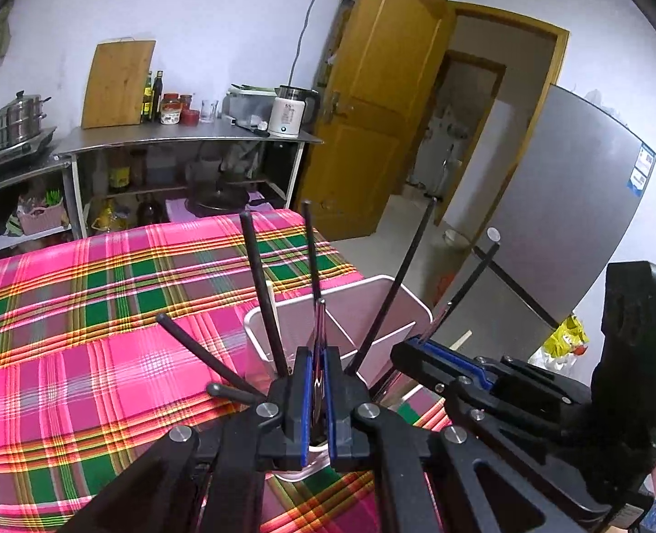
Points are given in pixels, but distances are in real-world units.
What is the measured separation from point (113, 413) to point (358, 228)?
1976 millimetres

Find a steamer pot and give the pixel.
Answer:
(20, 118)

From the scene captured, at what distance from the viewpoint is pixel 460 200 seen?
8.958 feet

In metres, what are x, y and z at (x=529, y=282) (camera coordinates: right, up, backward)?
(0.759, -0.047, -0.858)

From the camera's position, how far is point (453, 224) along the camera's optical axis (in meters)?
2.847

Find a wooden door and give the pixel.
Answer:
(378, 114)

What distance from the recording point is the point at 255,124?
120.9 cm

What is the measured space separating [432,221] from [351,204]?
60.58 inches

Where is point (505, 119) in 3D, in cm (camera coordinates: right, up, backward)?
(173.4, 146.0, -205.6)

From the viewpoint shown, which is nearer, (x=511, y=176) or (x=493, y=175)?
(x=511, y=176)

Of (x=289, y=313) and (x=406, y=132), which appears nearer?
(x=289, y=313)

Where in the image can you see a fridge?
[565,219]

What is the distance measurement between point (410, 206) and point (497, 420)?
330.3 centimetres

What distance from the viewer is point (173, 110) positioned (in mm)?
1041

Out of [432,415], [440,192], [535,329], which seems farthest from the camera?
[440,192]

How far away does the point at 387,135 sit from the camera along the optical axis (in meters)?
1.629

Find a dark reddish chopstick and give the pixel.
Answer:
[320, 328]

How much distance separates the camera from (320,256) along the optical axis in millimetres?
501

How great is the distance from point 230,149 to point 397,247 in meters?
1.471

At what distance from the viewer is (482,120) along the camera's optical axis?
7.383 ft

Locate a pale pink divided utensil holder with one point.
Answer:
(366, 322)

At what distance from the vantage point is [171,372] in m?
0.250
